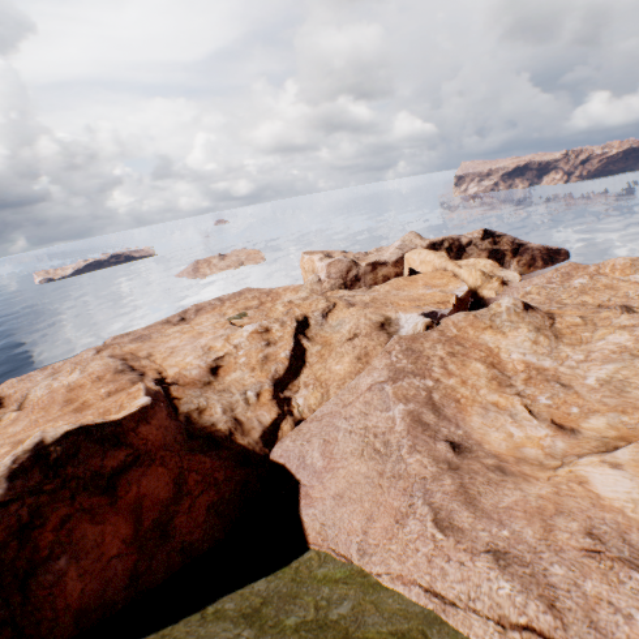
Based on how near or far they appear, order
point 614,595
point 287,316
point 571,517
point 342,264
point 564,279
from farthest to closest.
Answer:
point 342,264, point 564,279, point 287,316, point 571,517, point 614,595

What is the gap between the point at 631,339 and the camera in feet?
93.7

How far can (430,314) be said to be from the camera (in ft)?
135

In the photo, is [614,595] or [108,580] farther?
[108,580]

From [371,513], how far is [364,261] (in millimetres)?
56450

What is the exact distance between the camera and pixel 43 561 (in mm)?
15517

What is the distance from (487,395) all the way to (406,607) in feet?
46.0

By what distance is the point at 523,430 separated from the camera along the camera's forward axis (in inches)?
903

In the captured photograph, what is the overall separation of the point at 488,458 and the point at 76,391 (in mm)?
30813

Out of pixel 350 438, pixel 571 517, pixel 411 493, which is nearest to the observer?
pixel 571 517

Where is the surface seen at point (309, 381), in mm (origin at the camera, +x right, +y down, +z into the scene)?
(-736, 5381, 37436)

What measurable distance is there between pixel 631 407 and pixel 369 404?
49.7 feet

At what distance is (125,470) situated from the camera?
67.5 feet

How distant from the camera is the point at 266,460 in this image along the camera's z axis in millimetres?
28942

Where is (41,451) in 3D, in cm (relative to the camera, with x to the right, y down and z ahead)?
(-1068, 505, 1753)

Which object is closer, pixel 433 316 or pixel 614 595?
pixel 614 595

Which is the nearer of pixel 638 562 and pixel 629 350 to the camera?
pixel 638 562

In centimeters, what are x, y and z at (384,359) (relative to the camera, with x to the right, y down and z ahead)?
(503, 301, 3200)

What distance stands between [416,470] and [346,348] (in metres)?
18.9

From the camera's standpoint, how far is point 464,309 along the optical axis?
52011 millimetres

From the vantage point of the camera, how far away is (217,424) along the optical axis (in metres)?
30.8

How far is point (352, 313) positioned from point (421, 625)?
3321cm

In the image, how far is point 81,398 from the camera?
3365 centimetres
